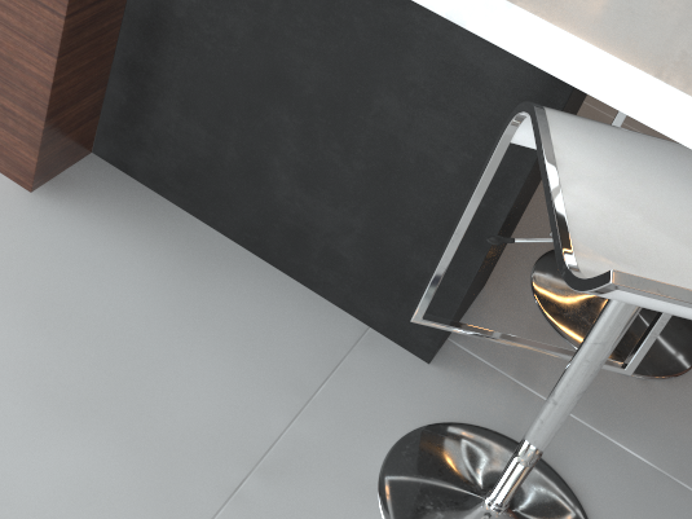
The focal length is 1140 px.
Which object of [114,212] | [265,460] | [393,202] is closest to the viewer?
[265,460]

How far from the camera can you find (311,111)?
73.4 inches

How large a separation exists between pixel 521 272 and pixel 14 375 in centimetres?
103

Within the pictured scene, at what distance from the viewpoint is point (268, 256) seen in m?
2.06

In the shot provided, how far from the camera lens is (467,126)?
1.75m

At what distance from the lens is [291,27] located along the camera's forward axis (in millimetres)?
1800

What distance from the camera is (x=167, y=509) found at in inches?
64.1

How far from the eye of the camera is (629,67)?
137cm

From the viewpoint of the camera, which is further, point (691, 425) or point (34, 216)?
point (691, 425)

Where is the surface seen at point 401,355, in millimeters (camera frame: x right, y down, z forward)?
(95, 163, 2007)

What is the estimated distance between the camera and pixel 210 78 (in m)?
1.92

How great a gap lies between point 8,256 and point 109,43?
1.34ft

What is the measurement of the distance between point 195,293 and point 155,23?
47cm

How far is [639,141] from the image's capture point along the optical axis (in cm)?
148

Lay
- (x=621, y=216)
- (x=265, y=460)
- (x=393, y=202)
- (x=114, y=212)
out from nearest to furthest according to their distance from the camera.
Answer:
1. (x=621, y=216)
2. (x=265, y=460)
3. (x=393, y=202)
4. (x=114, y=212)

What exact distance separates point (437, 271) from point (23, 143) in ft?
2.51

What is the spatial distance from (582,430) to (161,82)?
94 cm

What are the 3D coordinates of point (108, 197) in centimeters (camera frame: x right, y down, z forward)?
(-43, -11, 206)

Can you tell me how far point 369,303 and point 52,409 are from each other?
0.59 meters

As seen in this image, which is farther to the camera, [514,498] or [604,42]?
[514,498]

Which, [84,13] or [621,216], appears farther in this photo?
[84,13]

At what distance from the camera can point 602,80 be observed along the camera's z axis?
54.7 inches

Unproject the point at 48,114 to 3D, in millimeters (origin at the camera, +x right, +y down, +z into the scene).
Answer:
(-504, -245, 1899)
